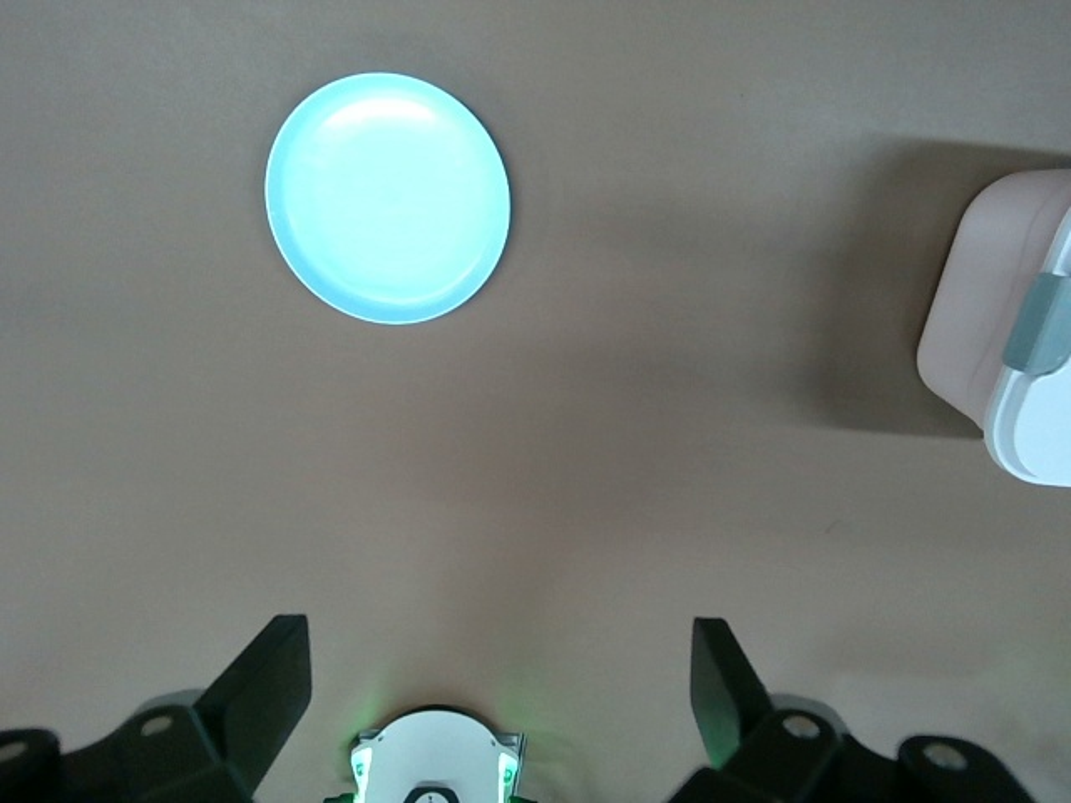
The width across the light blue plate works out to 18.4 centimeters.
